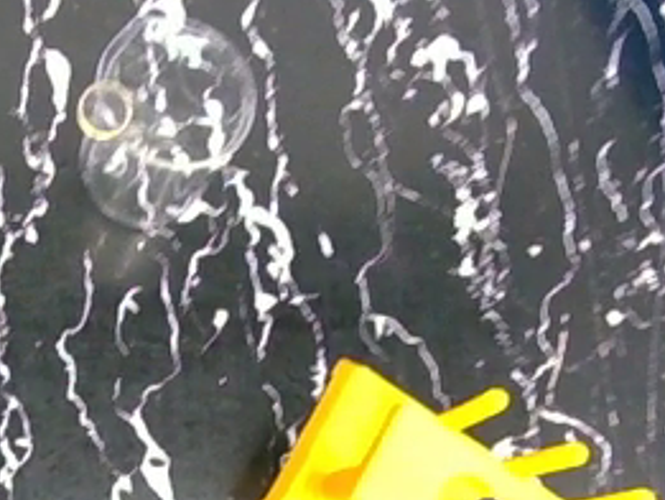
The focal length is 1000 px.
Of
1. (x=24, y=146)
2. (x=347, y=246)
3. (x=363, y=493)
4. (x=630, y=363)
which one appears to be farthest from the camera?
(x=630, y=363)

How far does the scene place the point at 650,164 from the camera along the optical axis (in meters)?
0.518

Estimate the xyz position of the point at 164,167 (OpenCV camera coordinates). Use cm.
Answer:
(-6.2, -3.0, 36.5)

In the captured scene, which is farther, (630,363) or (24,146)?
(630,363)

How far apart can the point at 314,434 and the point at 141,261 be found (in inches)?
3.93

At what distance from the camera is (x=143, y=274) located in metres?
0.404

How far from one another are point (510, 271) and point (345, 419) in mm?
118

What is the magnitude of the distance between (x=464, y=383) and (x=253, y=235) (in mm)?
112

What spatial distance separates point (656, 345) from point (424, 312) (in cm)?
11.8

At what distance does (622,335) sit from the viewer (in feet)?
1.574

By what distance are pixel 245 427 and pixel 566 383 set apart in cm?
15.2

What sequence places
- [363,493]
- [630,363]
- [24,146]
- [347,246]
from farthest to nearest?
[630,363] → [347,246] → [24,146] → [363,493]

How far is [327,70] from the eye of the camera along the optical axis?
18.41 inches

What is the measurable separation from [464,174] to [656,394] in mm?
133

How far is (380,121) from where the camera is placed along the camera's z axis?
0.469 m

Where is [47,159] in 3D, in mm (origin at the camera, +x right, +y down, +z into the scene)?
(-117, -37, 404)

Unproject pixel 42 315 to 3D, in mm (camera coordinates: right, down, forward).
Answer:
(-115, 25, 382)

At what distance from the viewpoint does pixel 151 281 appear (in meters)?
0.404

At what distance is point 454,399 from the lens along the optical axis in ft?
1.437

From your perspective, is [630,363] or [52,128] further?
[630,363]

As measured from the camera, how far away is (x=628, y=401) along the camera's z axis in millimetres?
470

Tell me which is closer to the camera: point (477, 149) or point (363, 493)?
point (363, 493)

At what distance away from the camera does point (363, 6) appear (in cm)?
48.6
